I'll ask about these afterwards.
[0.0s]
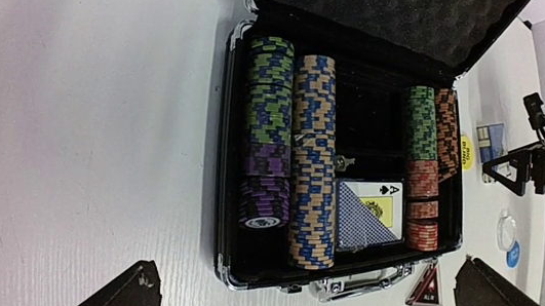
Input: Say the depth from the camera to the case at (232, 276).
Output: 22.6 centimeters
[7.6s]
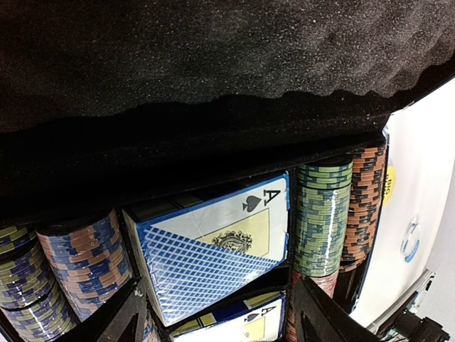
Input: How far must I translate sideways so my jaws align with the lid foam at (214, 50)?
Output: Left: 0.2 centimeters
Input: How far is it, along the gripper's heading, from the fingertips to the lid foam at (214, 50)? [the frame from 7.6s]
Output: 1.6 centimeters
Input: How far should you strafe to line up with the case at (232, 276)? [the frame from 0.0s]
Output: Left: 5.5 centimeters
